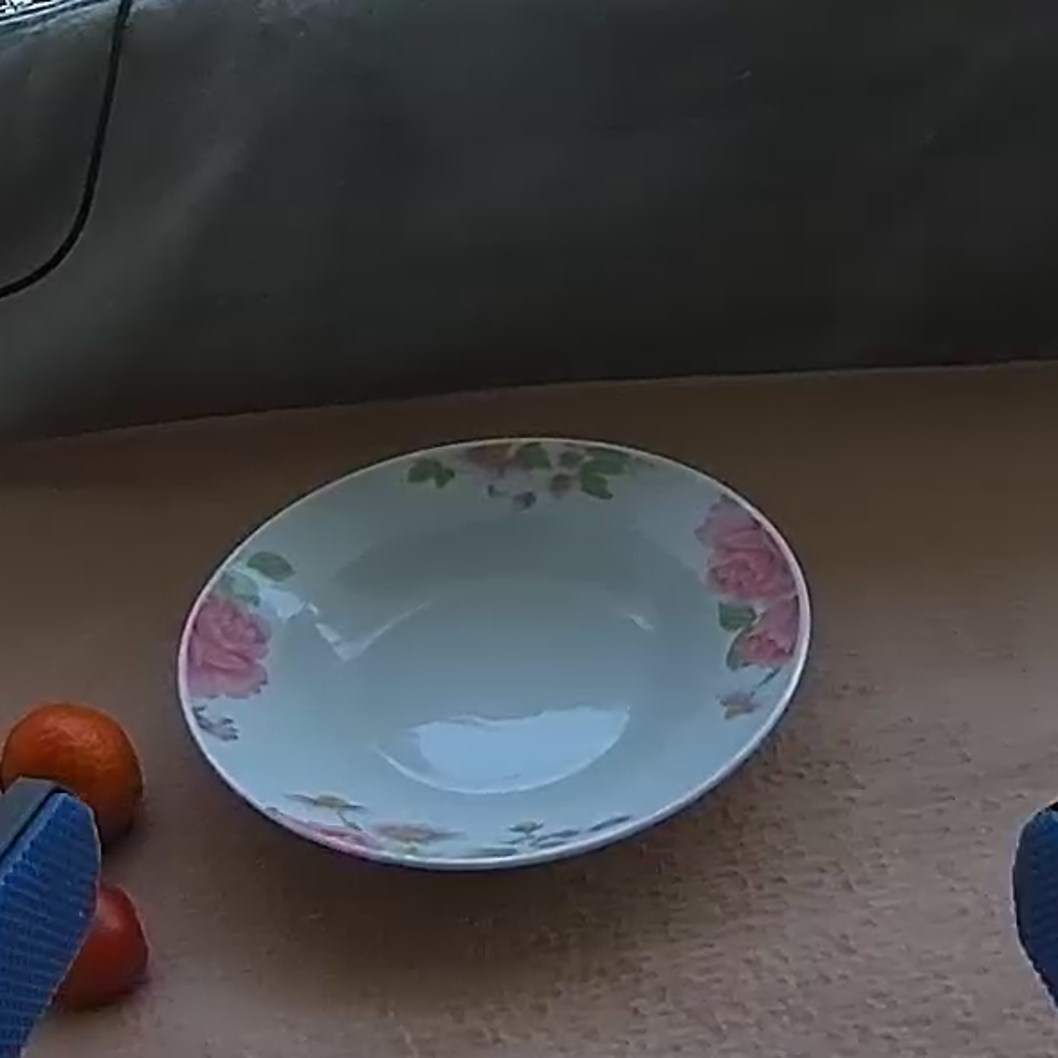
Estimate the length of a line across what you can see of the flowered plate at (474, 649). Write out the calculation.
Actual size ≈ 17.7 cm
Edge pixels: (181, 654), (806, 654)
Size in pixels = 806 − 181 = 625 px
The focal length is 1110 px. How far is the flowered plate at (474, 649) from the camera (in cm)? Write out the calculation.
Depth = focal length × actual size / size in pixels = 1110 × 17.7 / 625 = 31.4 cm
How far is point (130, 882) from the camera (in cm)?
27.4
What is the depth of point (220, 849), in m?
0.282
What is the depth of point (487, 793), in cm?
28.5
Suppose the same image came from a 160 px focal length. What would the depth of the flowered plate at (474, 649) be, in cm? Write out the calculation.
Depth = focal length × actual size / size in pixels = 160 × 17.7 / 625 = 4.5 cm
